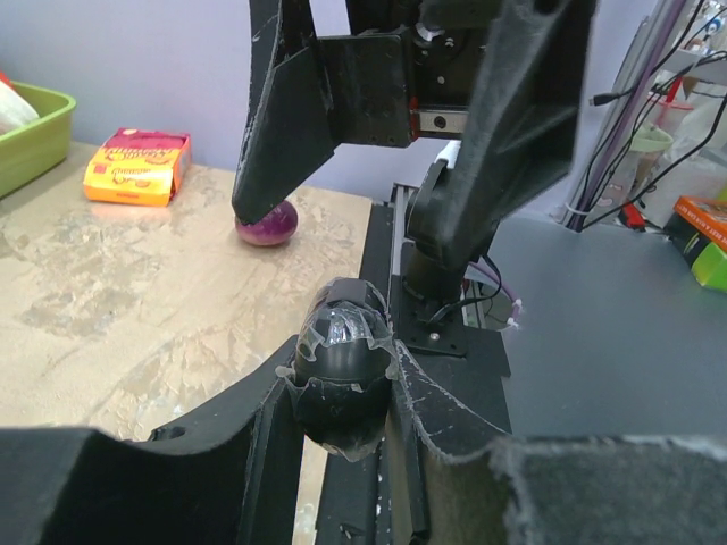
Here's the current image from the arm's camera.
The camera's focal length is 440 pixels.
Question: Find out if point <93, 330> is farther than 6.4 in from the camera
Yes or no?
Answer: Yes.

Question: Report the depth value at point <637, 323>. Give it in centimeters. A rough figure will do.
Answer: 54 cm.

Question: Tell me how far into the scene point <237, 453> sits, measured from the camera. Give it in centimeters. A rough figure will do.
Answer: 6 cm.

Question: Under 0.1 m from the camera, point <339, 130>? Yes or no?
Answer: No.

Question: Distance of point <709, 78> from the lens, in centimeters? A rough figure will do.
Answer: 62 cm.

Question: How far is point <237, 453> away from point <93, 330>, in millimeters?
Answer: 406 mm.

